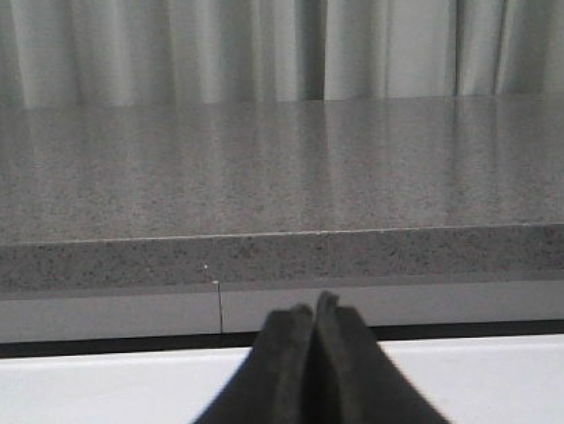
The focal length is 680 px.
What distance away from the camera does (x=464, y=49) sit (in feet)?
3.63

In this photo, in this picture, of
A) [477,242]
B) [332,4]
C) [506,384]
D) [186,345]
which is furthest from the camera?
[332,4]

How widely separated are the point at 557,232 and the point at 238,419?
1.582 ft

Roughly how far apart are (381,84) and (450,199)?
595 mm

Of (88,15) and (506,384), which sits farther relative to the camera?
(88,15)

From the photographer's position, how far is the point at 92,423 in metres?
0.47

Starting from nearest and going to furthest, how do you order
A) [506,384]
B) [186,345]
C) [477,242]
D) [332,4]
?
[506,384]
[477,242]
[186,345]
[332,4]

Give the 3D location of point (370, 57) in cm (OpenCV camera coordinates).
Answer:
(14.8, -25.8, 113.1)

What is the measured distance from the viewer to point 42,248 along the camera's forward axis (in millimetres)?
522

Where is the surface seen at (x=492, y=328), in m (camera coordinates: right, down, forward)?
(0.171, 0.095, 0.551)

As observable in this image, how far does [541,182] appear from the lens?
617mm

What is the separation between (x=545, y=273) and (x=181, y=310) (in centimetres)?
28.6

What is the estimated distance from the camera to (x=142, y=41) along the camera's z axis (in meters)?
1.12

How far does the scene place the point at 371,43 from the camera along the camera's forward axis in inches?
44.21

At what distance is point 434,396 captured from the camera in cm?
47.3

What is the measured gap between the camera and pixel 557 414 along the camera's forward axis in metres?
0.45

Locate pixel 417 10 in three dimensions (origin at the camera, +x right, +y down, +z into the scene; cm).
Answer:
(21.6, -32.1, 107.3)

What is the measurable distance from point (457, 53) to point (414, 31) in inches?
3.41

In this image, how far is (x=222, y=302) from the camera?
21.30 inches

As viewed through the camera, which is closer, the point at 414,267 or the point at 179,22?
the point at 414,267

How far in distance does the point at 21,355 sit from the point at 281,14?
711 mm

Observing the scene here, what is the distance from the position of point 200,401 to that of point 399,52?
0.77 meters
